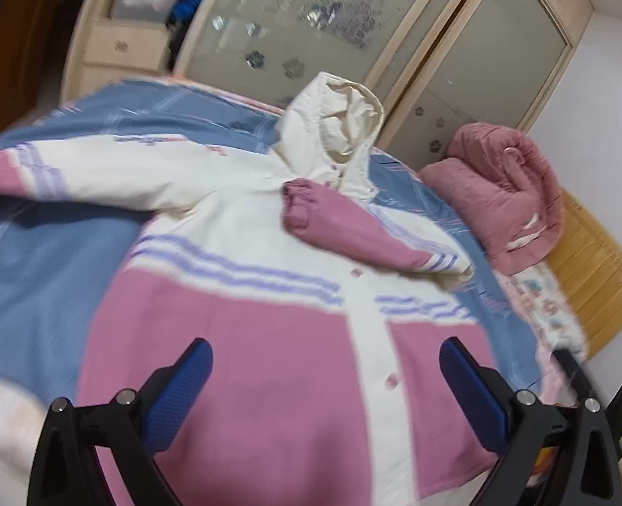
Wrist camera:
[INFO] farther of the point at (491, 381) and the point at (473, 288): the point at (473, 288)
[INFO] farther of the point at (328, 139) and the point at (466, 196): the point at (466, 196)
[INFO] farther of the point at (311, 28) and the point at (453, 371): the point at (311, 28)
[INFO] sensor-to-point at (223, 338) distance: 20.3cm
